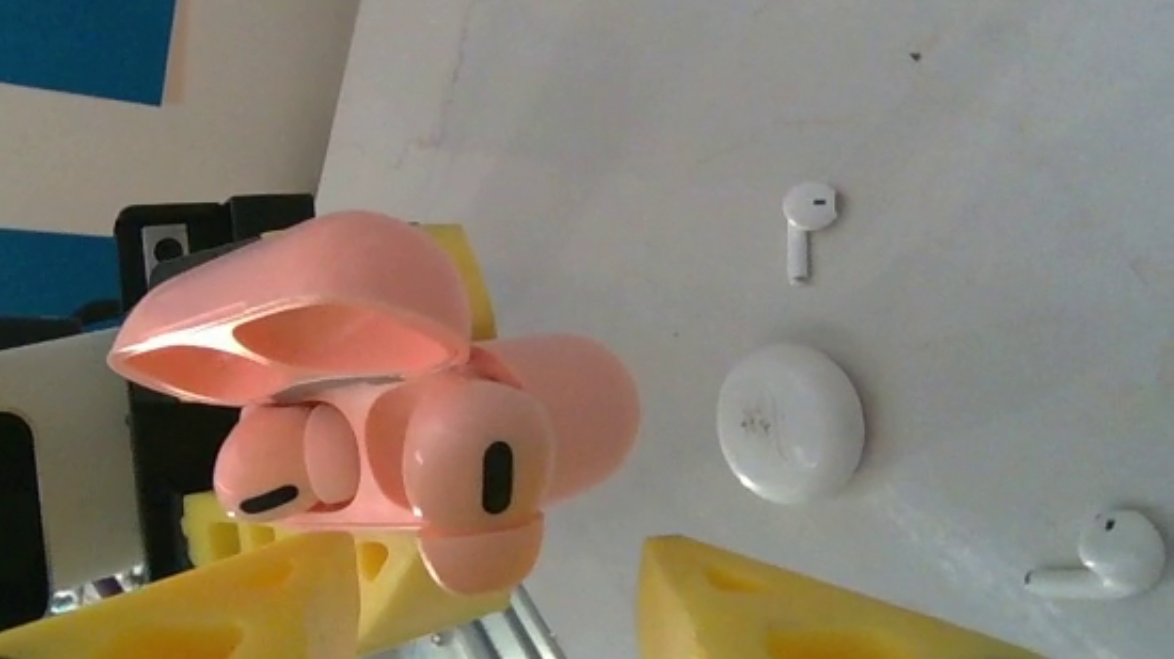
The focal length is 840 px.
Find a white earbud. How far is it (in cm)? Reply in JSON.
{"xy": [1119, 542], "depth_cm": 18.8}
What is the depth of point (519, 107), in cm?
43.7
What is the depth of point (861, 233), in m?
0.256
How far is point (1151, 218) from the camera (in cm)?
19.0
